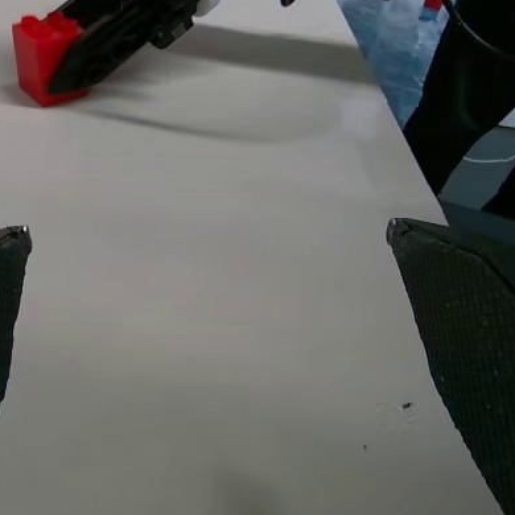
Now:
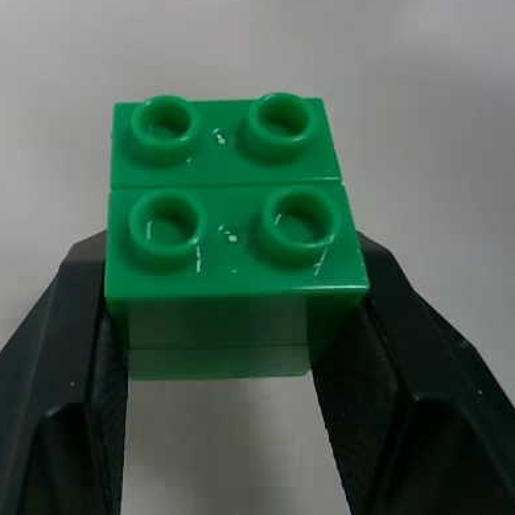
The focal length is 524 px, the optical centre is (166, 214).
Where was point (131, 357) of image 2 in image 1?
on the gripper
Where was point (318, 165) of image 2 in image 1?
moved
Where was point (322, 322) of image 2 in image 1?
on the gripper
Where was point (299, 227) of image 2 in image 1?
moved
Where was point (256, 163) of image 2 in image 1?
moved
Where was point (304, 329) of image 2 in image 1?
on the gripper
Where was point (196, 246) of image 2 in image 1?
moved
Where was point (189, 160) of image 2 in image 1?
moved
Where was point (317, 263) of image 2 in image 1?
moved
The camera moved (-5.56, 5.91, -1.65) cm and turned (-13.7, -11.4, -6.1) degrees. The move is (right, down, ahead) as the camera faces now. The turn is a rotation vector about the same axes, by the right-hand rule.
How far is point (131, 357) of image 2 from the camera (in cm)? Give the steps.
Same point in image 1: it moves with the camera, so can't triangulate
Depth by eye ~ 8.2 cm
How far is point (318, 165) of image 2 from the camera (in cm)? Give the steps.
Same point in image 1: it moved, so can't triangulate
Depth by eye ~ 7.8 cm
